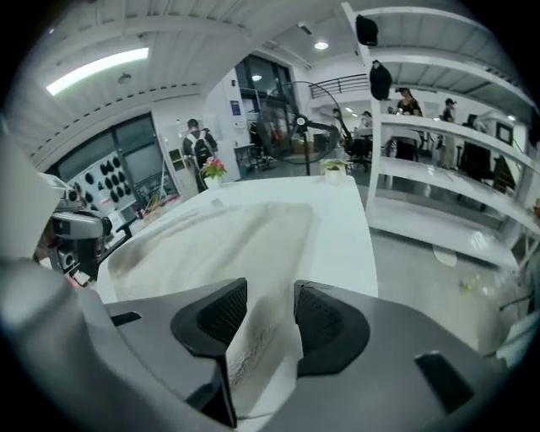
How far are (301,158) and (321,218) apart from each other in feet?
3.883

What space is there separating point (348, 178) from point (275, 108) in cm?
108.8

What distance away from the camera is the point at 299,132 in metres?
1.042

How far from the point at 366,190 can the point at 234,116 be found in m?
3.602

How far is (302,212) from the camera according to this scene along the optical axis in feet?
0.812

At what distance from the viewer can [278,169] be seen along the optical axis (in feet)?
10.341

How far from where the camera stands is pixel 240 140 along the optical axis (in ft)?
10.517

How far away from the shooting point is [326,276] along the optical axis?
0.129m

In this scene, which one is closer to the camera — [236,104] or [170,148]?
[170,148]

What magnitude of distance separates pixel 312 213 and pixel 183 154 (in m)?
2.826

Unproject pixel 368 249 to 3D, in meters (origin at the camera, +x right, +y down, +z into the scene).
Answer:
(0.130, 0.040, 0.144)

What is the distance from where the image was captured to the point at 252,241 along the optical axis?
204mm

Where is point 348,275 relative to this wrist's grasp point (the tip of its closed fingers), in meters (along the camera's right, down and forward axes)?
(0.092, 0.009, 0.016)

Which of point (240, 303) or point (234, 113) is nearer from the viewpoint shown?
point (240, 303)

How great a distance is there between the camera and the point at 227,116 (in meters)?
2.732

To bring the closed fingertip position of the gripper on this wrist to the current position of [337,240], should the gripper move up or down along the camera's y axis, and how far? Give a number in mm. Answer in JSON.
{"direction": "up", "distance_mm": 22}

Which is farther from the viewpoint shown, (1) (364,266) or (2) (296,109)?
(2) (296,109)

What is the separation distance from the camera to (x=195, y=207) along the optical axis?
17.78 inches

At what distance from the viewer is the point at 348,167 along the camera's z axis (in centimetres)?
220.3

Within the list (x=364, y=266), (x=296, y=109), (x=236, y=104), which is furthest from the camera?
(x=236, y=104)

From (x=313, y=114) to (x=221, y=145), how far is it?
2.282m

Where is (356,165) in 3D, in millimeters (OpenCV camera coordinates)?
(1682, -1050, 2131)

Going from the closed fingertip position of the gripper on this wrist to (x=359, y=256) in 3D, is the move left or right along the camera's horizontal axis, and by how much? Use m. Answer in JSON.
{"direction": "right", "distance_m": 0.119}

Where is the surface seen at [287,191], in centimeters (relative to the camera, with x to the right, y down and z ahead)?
(5.0, -8.6, 38.5)

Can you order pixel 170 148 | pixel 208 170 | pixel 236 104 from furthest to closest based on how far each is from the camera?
pixel 236 104
pixel 170 148
pixel 208 170

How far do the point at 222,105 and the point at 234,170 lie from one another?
6.070ft

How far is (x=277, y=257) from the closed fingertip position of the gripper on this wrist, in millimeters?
65
